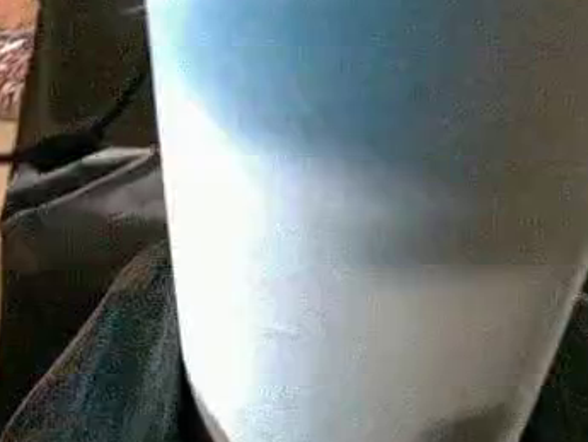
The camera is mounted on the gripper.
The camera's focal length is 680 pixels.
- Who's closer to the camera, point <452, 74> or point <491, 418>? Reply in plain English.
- Looks like point <452, 74>.
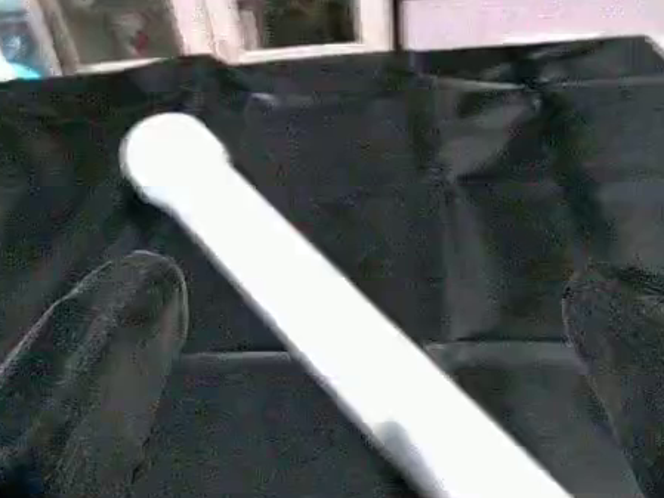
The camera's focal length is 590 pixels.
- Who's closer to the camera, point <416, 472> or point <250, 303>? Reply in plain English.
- Looks like point <416, 472>.
